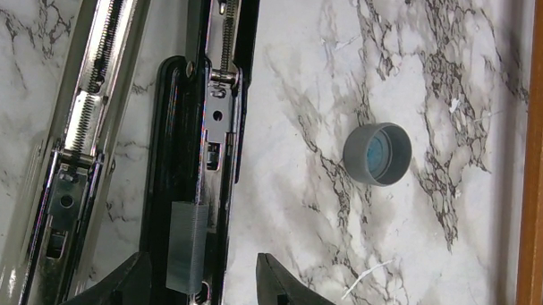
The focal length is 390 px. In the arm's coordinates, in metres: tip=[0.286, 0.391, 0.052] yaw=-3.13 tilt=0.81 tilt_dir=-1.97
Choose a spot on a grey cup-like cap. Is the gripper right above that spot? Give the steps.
Grey cup-like cap: pixel (378, 144)
Where the gripper would land: (204, 259)
Error right in the picture ≈ 0.114 m
Error up in the picture ≈ 0.046 m
Picture right, in the arm's axes = (cos(yaw), sin(yaw)) = (cos(-3.13), sin(-3.13)) = (-1.000, -0.012)
Picture up, in the arm's axes = (-sin(yaw), cos(yaw)) = (0.012, -1.000)
Move = error right · picture right + error up · picture up = 0.114 · (-1.000, -0.012) + 0.046 · (0.012, -1.000) = (-0.113, -0.047) m
Goal = tip + move = (0.286, 0.391) + (-0.113, -0.047) = (0.173, 0.344) m
Length of the move = √((-0.113)² + (-0.047)²) = 0.122 m
Lined up (within 0.02 m)? 0.122 ≥ 0.02, so no
